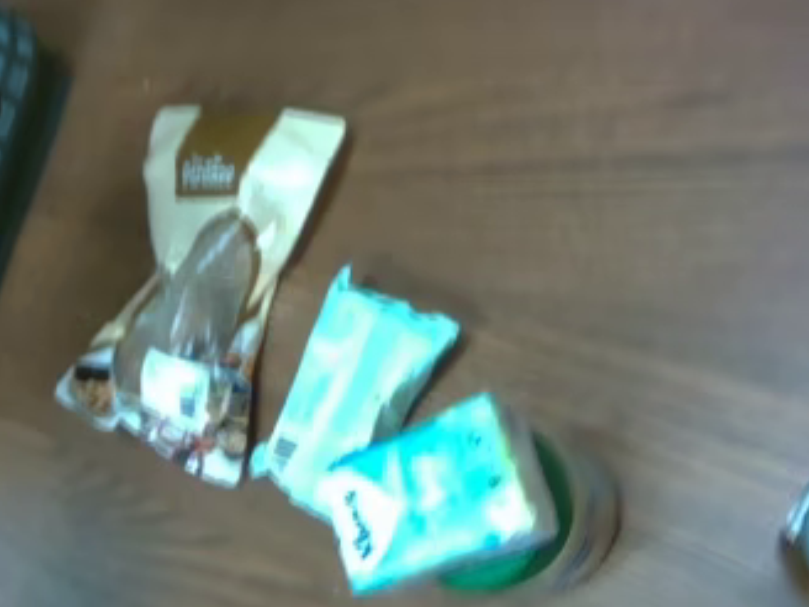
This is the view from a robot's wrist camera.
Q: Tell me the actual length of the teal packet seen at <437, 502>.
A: about 7.7 centimeters
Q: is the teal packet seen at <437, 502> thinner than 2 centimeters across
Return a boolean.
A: false
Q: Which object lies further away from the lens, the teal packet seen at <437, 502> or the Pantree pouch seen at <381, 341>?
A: the Pantree pouch
